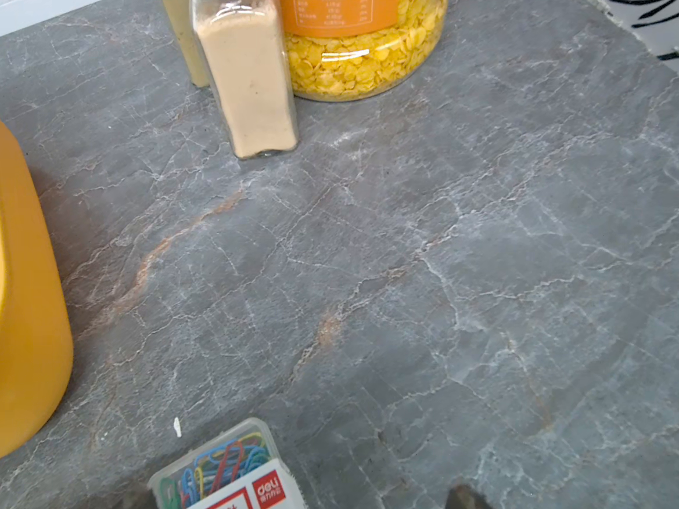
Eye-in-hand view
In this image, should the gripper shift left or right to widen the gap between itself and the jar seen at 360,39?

Left.

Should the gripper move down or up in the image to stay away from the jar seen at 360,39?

Down.

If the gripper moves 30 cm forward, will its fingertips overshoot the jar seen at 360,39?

Yes.

